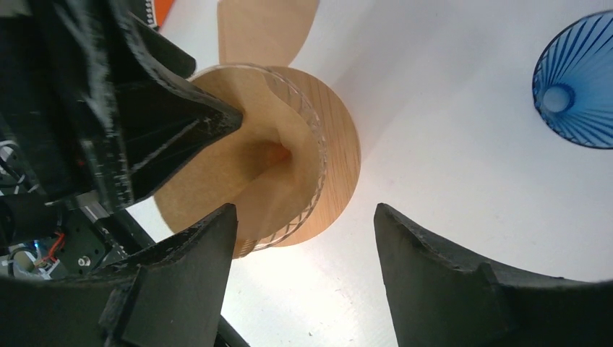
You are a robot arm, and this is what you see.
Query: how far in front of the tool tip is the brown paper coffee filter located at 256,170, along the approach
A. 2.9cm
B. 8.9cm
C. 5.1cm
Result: C
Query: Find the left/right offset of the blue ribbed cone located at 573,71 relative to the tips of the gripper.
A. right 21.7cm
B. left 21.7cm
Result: A
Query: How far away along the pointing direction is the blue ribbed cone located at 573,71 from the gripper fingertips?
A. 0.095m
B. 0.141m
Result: B
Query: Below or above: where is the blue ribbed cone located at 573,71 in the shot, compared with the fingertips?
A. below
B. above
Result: B
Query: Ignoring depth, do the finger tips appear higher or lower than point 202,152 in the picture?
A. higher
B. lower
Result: B
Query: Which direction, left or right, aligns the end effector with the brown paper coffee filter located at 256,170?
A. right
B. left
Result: B
